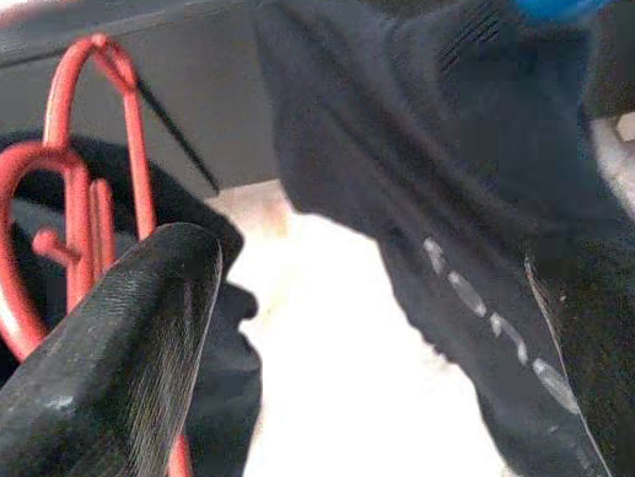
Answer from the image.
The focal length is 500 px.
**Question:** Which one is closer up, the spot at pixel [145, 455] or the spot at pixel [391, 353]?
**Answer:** The spot at pixel [145, 455] and the spot at pixel [391, 353] differ in depth, and the closer of them is the spot at pixel [145, 455].

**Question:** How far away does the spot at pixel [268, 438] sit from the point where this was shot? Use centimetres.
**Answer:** From the lens, the spot at pixel [268, 438] is about 87.7 centimeters away.

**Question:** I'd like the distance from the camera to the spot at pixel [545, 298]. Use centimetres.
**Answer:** The estimated depth of the spot at pixel [545, 298] from the camera is 9.3 centimeters.

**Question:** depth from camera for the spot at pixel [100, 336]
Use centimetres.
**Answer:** In camera coordinates, the spot at pixel [100, 336] has a depth of 6.3 centimeters.

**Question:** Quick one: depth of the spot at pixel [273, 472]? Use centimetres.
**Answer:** From where the picture was taken, the spot at pixel [273, 472] is about 84.9 centimeters away.

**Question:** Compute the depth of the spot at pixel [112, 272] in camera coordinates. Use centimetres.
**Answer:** From where the picture was taken, the spot at pixel [112, 272] is about 7.6 centimeters away.

